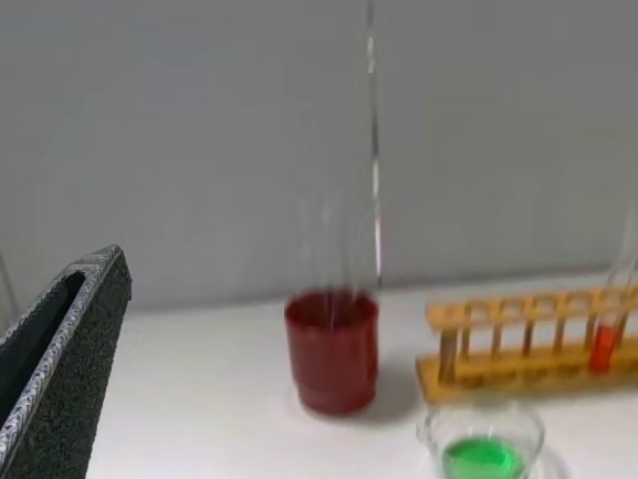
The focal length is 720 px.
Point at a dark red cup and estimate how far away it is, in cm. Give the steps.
Position in the image: (333, 318)
Opposite edges: (331, 290), (331, 414)
Apparent size = 414 - 290 = 124 px
True size: about 10.7 cm
Depth = focal length * true size / apparent size = 720 * 10.7 / 124 = 62.1 cm
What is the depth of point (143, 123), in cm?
70.9
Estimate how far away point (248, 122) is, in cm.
72.0
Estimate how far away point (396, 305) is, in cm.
76.3
